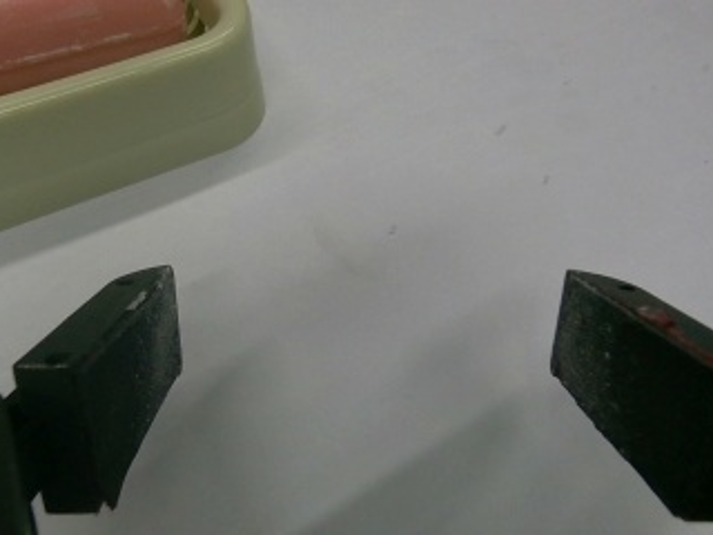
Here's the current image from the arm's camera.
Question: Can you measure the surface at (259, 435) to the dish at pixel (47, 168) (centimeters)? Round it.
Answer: approx 9 cm

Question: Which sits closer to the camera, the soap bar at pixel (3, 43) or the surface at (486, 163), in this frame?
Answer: It looks like the soap bar at pixel (3, 43) is nearer.

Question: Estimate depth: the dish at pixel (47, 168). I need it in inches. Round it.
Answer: Roughly 5 in from the viewpoint.

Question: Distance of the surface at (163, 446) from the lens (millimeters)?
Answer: Roughly 102 mm.

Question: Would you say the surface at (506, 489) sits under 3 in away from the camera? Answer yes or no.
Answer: No

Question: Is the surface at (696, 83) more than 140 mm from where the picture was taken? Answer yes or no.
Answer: Yes

